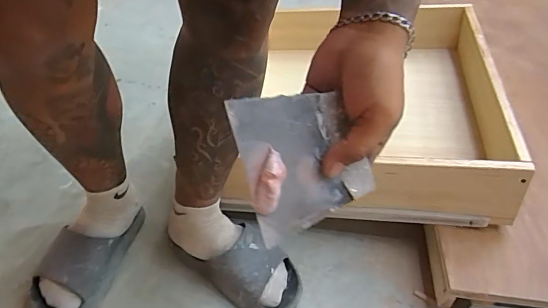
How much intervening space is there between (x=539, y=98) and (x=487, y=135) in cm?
41.6

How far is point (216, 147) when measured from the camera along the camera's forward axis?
595 millimetres

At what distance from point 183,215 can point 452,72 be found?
69.5cm

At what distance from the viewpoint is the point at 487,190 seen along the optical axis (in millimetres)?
657

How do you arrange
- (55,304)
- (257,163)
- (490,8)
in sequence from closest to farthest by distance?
(257,163)
(55,304)
(490,8)

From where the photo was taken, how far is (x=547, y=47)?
126.7 centimetres

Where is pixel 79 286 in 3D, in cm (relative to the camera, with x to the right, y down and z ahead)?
(-29.8, 20.3, 65.3)

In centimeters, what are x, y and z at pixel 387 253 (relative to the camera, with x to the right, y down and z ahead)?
(21.0, 18.3, 78.5)

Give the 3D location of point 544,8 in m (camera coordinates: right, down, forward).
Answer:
(0.884, -0.475, 1.388)

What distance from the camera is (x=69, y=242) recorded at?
0.690 metres

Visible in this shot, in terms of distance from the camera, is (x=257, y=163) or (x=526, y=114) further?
(x=526, y=114)

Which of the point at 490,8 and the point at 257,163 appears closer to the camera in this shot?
the point at 257,163

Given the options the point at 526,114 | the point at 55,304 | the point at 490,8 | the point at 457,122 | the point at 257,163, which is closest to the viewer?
the point at 257,163

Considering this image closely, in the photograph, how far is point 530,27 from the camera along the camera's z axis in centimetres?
133.6

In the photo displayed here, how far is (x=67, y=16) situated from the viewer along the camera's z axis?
16.37 inches

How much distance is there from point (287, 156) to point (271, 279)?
41.2cm

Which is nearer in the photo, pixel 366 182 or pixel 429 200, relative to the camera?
pixel 366 182

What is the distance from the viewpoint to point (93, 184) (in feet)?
2.093

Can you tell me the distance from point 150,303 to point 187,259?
0.097 metres

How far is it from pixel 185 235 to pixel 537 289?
53.1cm

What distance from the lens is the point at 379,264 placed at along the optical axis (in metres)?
0.765

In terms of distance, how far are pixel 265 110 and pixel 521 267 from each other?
542mm

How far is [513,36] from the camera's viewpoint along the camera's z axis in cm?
129.6
